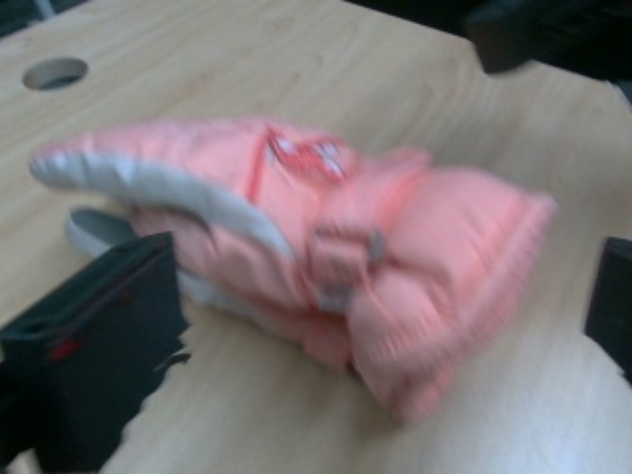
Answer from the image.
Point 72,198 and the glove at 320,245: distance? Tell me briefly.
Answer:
Approximately 8.1 in.
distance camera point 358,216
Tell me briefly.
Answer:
Maybe 5.7 in.
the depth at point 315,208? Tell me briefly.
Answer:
6.2 in or so.
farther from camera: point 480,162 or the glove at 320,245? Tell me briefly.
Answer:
Point 480,162.
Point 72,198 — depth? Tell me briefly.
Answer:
11.0 in or so.
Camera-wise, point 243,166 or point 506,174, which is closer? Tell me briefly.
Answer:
Should be point 243,166.
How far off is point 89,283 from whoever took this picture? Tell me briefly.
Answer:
Roughly 2.6 in.
